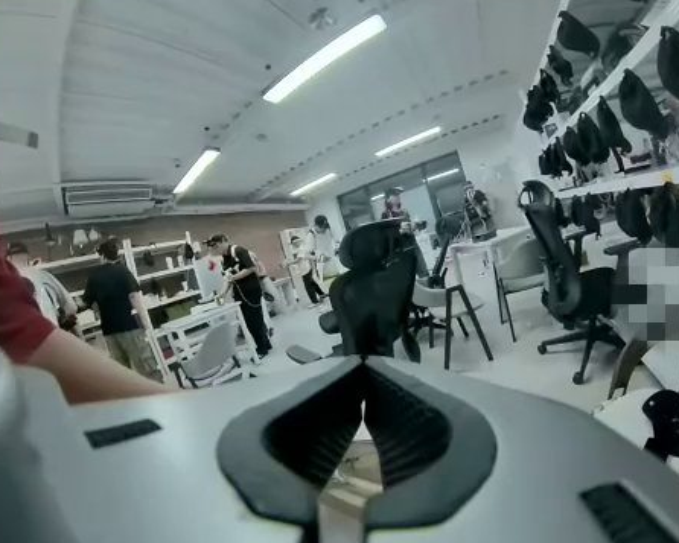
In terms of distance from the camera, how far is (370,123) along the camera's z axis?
3.194 metres

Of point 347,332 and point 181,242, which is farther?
point 181,242

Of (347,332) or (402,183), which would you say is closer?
(347,332)

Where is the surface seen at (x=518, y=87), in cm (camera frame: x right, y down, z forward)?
(264.9, -274.7, 218.3)

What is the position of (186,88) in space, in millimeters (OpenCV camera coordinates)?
(-1497, -1640, 1580)

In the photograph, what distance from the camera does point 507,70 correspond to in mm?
1968

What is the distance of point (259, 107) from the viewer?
210.2 centimetres

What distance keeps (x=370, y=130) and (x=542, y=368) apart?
3854 millimetres

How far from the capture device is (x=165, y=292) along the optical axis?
321.8 centimetres

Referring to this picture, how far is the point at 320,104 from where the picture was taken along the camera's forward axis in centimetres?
244.0

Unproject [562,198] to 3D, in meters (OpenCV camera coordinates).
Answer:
(1.740, -0.536, 1.258)

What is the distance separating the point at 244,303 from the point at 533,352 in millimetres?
2961

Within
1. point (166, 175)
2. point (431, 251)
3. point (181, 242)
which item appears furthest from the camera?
point (431, 251)

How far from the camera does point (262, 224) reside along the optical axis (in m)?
4.960

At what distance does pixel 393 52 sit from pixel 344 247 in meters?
2.366

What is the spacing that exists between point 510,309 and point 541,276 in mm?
768

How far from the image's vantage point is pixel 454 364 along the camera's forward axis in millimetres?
1552

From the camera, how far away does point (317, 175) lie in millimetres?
4237

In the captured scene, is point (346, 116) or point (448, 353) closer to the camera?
point (448, 353)

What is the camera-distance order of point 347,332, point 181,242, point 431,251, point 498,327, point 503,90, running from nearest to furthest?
1. point 347,332
2. point 498,327
3. point 503,90
4. point 181,242
5. point 431,251

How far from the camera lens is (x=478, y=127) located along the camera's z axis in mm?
3295

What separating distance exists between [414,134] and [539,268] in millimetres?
3001

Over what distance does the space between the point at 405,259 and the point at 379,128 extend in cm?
326.7
